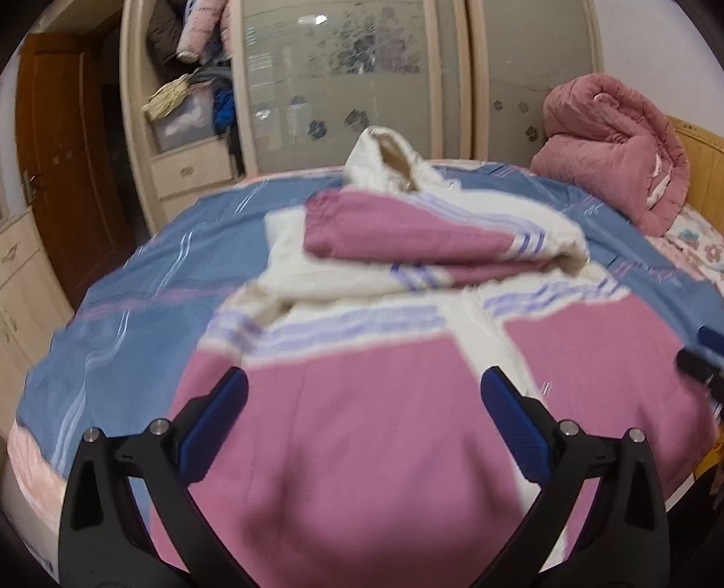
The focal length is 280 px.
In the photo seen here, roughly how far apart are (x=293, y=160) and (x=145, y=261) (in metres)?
0.782

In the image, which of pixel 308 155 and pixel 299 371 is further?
pixel 308 155

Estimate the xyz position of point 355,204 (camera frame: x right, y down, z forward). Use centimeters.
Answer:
(-0.7, -10.6, 32.1)

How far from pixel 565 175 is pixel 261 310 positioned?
101.2cm

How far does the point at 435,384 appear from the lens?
7.67 inches

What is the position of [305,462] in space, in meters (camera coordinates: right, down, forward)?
(-0.035, 0.103, 0.148)

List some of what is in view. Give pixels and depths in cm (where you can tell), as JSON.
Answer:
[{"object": "wooden door", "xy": [65, 157]}, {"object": "chest", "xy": [408, 234], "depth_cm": 28.8}]

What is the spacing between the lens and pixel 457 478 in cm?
13.8

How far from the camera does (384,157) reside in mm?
577

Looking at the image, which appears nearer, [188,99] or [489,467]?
[489,467]

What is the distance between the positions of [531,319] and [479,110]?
1108mm

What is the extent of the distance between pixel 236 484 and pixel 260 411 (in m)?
0.057

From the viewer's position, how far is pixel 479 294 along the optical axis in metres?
0.297

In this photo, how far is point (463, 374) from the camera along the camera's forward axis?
20.2 centimetres

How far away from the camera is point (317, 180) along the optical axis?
78.2 cm

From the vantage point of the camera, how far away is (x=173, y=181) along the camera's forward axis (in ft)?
3.421

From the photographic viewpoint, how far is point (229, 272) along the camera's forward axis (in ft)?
1.200

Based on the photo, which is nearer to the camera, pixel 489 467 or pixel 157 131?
pixel 489 467
